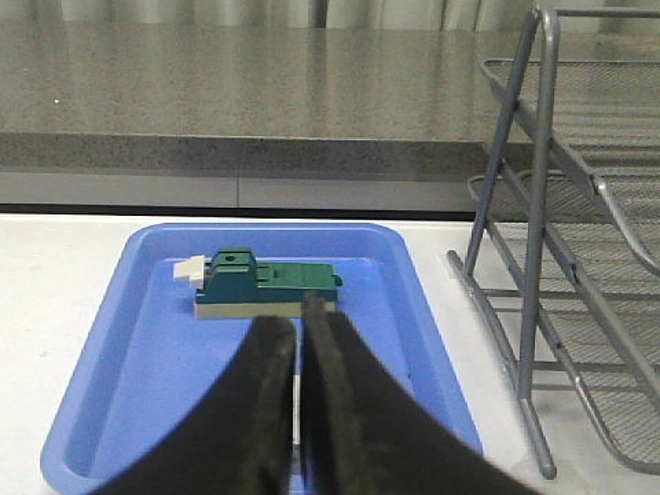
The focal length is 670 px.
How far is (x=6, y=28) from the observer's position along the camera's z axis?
1.126 meters

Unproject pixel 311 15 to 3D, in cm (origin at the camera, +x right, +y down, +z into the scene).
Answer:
(-3.3, -42.2, 120.5)

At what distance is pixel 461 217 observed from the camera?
75.3cm

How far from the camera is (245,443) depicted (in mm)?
78

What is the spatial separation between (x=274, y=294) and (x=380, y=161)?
225 millimetres

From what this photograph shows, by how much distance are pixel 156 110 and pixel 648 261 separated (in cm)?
56.7

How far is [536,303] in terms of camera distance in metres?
0.460

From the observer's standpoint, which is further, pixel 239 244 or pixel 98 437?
pixel 239 244

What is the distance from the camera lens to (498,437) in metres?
0.471

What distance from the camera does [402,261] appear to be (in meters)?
0.611

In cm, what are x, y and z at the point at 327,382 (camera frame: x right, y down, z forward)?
(0.0, 1.8, 9.4)

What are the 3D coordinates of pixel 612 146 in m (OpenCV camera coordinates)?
(0.217, -0.078, 0.529)

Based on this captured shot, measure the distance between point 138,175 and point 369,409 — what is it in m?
0.670

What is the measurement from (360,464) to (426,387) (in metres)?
0.421

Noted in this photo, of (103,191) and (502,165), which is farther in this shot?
(103,191)

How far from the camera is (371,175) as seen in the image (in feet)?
2.373

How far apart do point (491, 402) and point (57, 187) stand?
1.631ft

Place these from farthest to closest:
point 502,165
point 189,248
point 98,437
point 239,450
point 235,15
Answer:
point 235,15, point 189,248, point 502,165, point 98,437, point 239,450

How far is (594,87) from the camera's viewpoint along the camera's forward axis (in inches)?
24.28

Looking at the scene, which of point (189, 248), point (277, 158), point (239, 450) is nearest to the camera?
point (239, 450)

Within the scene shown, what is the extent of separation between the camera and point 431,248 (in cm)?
69.6

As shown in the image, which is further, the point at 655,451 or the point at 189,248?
the point at 189,248

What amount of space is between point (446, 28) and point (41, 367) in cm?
98.1
